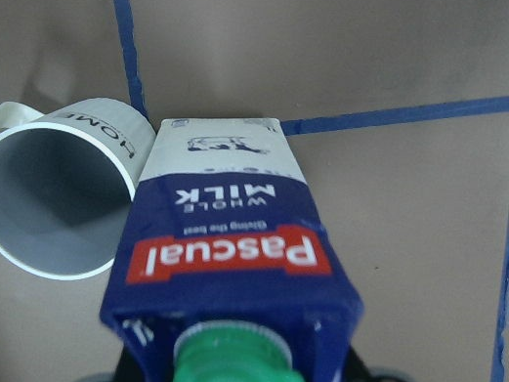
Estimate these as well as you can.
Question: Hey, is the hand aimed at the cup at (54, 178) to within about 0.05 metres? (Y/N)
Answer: N

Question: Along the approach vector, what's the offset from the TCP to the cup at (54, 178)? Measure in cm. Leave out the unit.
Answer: 14.8

